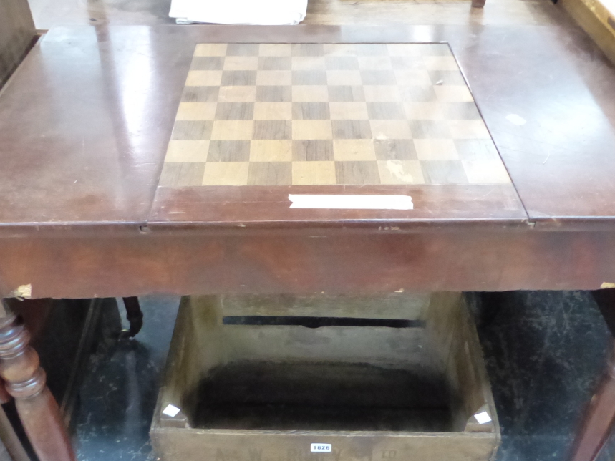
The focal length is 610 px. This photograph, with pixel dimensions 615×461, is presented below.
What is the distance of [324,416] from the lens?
125 centimetres

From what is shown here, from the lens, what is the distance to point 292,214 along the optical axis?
68 centimetres

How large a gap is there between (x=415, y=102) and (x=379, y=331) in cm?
58

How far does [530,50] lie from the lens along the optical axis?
1.04 metres

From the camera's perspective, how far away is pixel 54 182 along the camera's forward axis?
74 centimetres

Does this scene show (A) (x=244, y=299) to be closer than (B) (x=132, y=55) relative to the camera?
No

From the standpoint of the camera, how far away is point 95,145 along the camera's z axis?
80 centimetres

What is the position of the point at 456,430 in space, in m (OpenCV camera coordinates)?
(0.28, 0.38, 1.14)

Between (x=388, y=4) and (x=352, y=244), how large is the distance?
740 mm

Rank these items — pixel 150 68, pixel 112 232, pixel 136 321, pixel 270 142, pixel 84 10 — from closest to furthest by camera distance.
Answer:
1. pixel 112 232
2. pixel 270 142
3. pixel 150 68
4. pixel 84 10
5. pixel 136 321

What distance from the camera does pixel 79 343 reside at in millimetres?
1298

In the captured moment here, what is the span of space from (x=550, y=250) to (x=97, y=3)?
1.01 m

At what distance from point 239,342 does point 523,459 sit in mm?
649

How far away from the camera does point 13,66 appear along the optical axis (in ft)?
3.31

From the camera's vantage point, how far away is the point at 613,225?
0.69 m

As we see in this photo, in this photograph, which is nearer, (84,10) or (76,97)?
(76,97)

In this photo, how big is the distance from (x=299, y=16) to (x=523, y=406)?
3.16 ft

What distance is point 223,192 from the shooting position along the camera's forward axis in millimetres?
721

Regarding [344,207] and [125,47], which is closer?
[344,207]

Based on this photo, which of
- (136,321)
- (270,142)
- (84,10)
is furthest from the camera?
(136,321)

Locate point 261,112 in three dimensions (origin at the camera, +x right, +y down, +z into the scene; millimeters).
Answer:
(-64, -166, 873)

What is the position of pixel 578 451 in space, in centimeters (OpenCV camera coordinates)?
(46, 37, 100)

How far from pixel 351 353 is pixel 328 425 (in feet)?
0.56
